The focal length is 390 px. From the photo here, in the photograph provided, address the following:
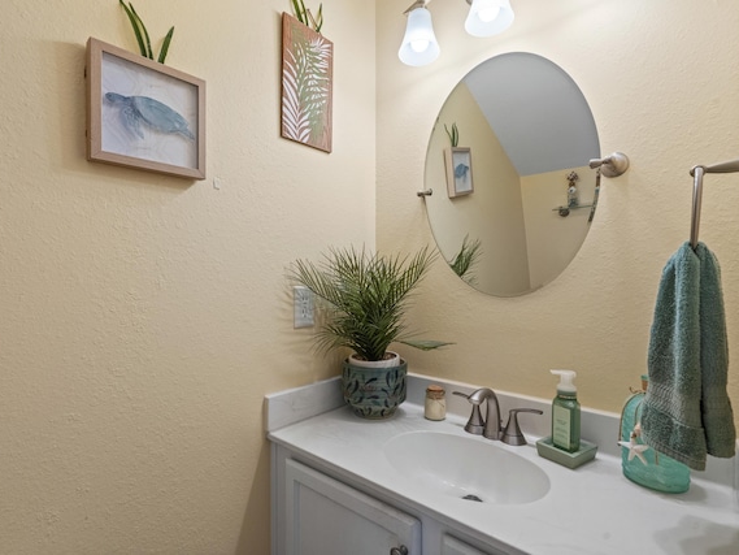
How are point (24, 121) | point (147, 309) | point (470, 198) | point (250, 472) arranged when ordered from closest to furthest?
point (24, 121) → point (147, 309) → point (250, 472) → point (470, 198)

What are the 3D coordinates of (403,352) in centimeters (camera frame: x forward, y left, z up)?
(128, -11, -25)

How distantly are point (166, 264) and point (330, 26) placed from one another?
863mm

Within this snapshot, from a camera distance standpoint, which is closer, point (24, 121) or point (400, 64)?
point (24, 121)

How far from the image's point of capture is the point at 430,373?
1.21 meters

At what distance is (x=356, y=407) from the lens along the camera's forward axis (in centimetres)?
107

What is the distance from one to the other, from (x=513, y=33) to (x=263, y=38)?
0.66 m

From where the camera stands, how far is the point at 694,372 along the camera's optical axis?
58 cm

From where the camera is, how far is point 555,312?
99cm

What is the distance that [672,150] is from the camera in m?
0.84

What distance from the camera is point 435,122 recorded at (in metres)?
1.19

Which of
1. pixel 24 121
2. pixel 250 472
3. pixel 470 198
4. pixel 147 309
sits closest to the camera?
pixel 24 121

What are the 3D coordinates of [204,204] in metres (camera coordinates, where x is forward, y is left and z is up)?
(0.86, 0.38, 0.16)

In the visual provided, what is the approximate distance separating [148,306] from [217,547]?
589 mm

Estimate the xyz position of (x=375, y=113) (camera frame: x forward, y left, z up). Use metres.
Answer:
(1.33, -0.02, 0.56)

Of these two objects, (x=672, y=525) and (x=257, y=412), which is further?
(x=257, y=412)

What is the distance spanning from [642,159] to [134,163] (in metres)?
1.06

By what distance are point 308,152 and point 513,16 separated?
0.64m

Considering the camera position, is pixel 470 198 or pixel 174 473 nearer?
pixel 174 473

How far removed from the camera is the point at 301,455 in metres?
0.91

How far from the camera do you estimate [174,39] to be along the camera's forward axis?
80 centimetres

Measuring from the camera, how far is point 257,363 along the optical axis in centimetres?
98

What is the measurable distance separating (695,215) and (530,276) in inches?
16.5
